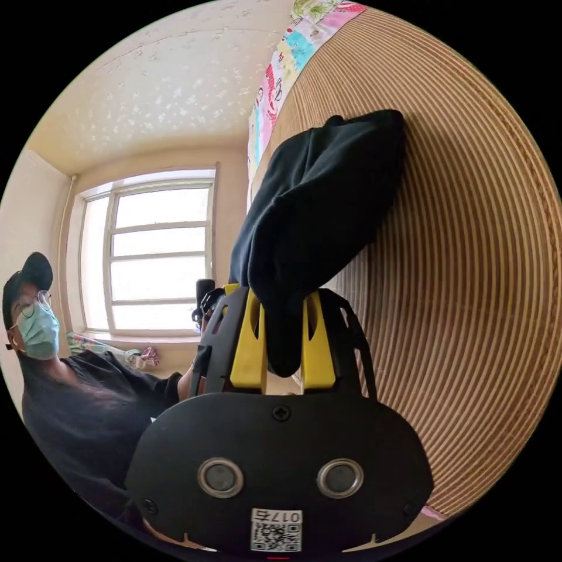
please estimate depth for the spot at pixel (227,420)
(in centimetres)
Around 4.1 cm.
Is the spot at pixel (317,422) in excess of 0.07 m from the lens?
Nope
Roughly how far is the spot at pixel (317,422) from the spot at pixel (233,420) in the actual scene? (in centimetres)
Best guess: 2.7 cm.
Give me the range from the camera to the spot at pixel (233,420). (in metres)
Estimated at 0.041 m.
